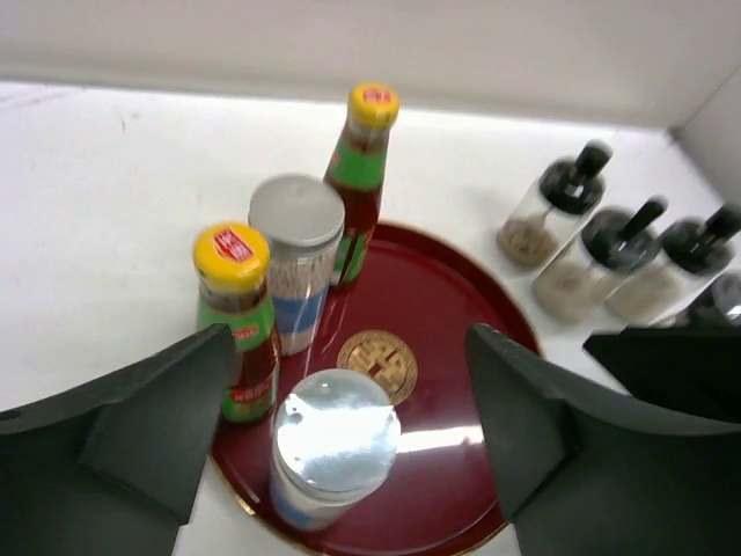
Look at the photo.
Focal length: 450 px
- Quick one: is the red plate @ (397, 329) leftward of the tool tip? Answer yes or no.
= No.
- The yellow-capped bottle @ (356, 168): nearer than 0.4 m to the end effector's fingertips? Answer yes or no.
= Yes.
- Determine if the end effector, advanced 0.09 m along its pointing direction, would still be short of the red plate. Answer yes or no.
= Yes.
